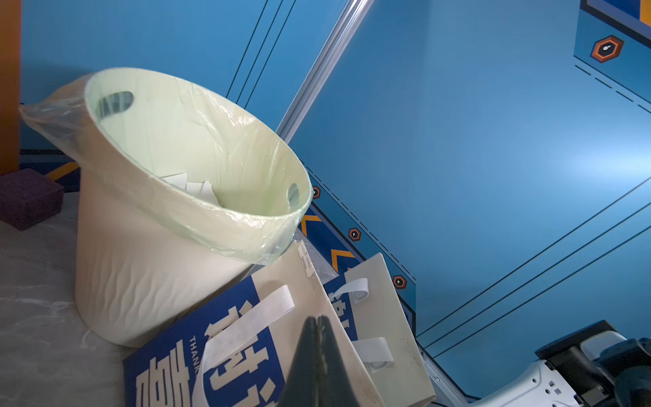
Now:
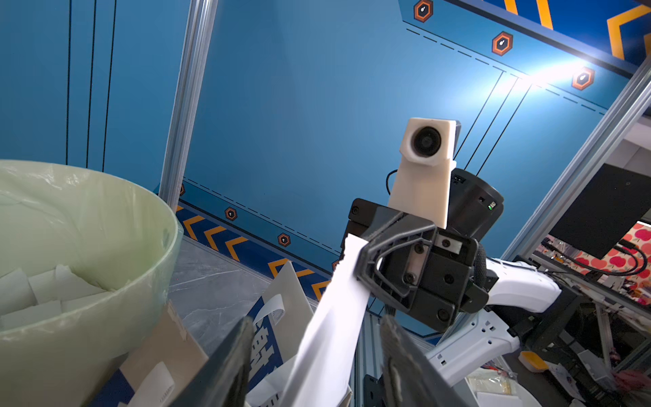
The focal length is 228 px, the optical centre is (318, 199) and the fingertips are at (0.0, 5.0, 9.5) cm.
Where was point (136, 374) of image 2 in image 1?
[262, 286]
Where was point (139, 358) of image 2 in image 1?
[267, 274]
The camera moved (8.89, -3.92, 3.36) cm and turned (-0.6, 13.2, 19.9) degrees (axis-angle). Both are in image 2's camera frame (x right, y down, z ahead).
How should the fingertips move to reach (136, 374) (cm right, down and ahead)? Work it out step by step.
In image 1: (262, 286)
Lens distortion: small
Corrected for the turn = (262, 286) rotated by (0.6, -13.2, -19.9) degrees = (240, 314)
Shift in x = 240 - 136 = 104 px
Pixels from centre = 240 - 318 = -78 px
Depth = (focal length * move right - pixels from centre * move ahead) / shift = (228 * 8.89 - (-78) * 3.36) / 104 = (2026.92 - (-262.08)) / 104 = 2289 / 104 = 22.0 cm
Right of the camera ≈ -17.6 cm
Down from the camera ≈ 15.8 cm
Offset = (right, down, depth) - fingertips = (-17.6, 15.8, 22.0) - (0.0, 5.0, 9.5) = (-17.6, 10.8, 12.5) cm
Would closing now pinch that exact spot? no
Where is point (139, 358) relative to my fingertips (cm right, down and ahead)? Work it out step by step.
In image 1: (267, 274)
Lens distortion: small
Corrected for the turn = (267, 274) rotated by (0.6, -13.2, -19.9) degrees = (241, 299)
Shift in x = 241 - 139 = 102 px
Pixels from centre = 241 - 318 = -77 px
Depth = (focal length * move right - pixels from centre * move ahead) / shift = (228 * 8.89 - (-77) * 3.36) / 102 = (2026.92 - (-258.72)) / 102 = 2285.64 / 102 = 22.4 cm
Right of the camera ≈ -17.6 cm
Down from the camera ≈ 14.6 cm
Offset = (right, down, depth) - fingertips = (-17.6, 14.6, 22.4) - (0.0, 5.0, 9.5) = (-17.6, 9.6, 12.9) cm
Would closing now pinch that exact spot? no
